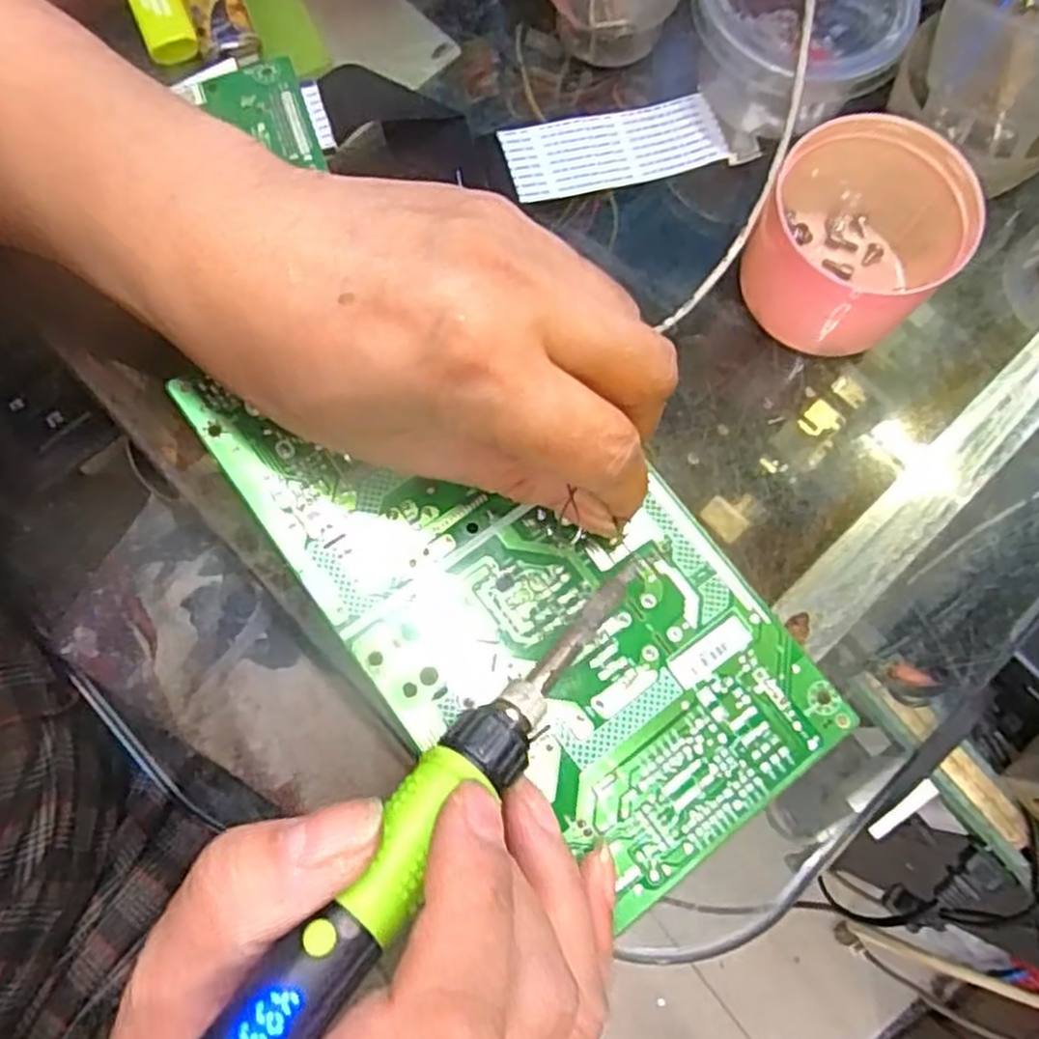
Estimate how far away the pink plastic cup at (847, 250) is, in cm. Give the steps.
Endpoints: (754, 321), (954, 147)
True size: about 9.2 cm
Size in the image = sqrt((954 - 754)^2 + (321 - 147)^2) = 265 px
Focal length: about 770 px
Depth = focal length * true size / size in the image = 770 * 9.2 / 265 = 26.7 cm
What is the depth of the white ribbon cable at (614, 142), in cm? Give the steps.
Endpoints: (507, 168), (721, 127)
True size: about 8.6 cm
Size in the image = sqrt((721 - 507)^2 + (168 - 127)^2) = 218 px
Depth = focal length * true size / size in the image = 770 * 8.6 / 218 = 30.4 cm
